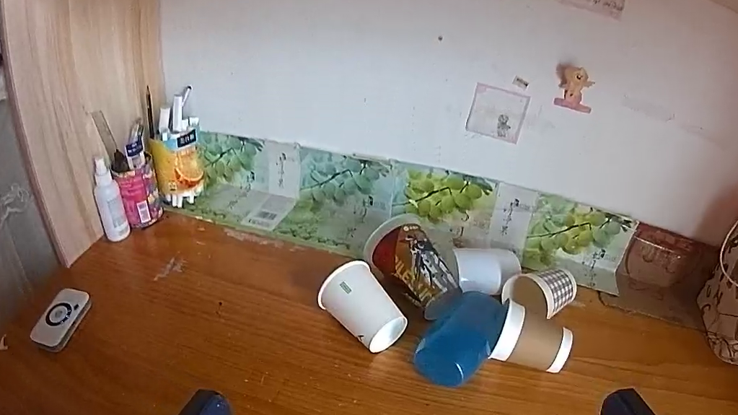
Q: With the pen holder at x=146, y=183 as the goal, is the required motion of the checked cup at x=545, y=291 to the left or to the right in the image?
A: Left
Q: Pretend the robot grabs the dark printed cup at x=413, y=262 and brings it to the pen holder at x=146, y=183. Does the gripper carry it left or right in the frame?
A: Left
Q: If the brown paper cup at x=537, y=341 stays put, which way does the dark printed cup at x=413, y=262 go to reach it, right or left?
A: Right
